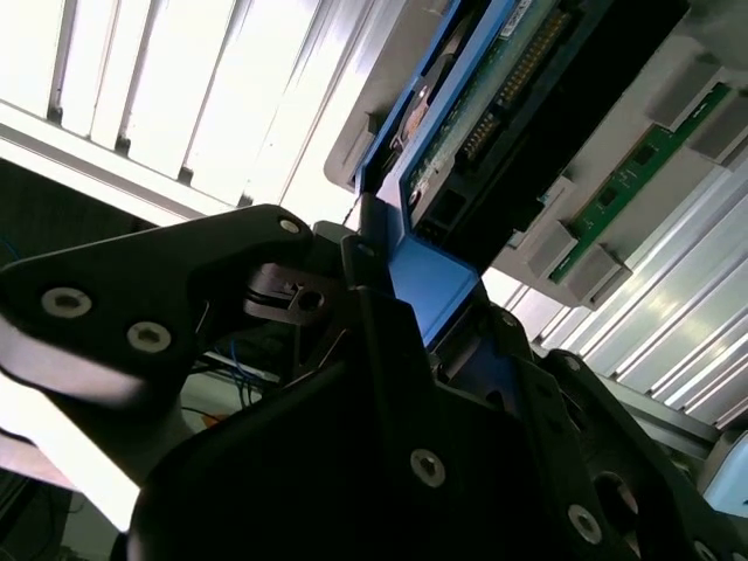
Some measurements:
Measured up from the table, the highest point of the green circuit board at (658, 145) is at 0.028m.
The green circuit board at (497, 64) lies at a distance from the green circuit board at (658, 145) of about 0.182m.
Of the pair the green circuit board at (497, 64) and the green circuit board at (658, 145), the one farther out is the green circuit board at (658, 145).
